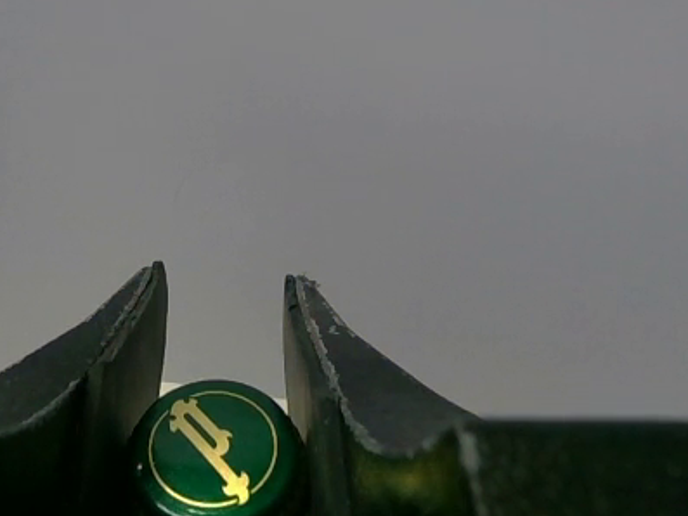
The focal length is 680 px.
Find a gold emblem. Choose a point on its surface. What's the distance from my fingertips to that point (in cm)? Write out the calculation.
Where the fingertips would meet: pixel (226, 287), depth ≈ 14.9 cm
Gold emblem: pixel (208, 437), depth ≈ 9.8 cm
Ahead = object depth − fingertip depth = 9.8 − 14.9 = -5.1 cm
Right of the fingertips ≈ -0.1 cm
Down from the fingertips ≈ 1.5 cm
Total distance = √(ahead² + right² + down²) = √((-5.1)² + (-0.1)² + 1.5²) = 5.3 cm
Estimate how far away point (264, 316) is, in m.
0.536
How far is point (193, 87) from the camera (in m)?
0.410
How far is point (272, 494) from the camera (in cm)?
9.4
